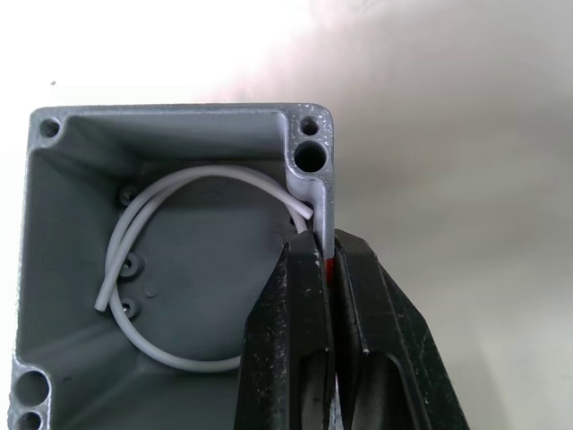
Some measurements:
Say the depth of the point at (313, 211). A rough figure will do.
0.10 meters
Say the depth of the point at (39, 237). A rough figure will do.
0.08 meters
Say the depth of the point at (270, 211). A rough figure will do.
0.12 meters
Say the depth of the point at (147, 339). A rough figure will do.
0.12 meters
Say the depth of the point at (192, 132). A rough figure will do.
0.09 meters
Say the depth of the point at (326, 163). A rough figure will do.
0.08 meters
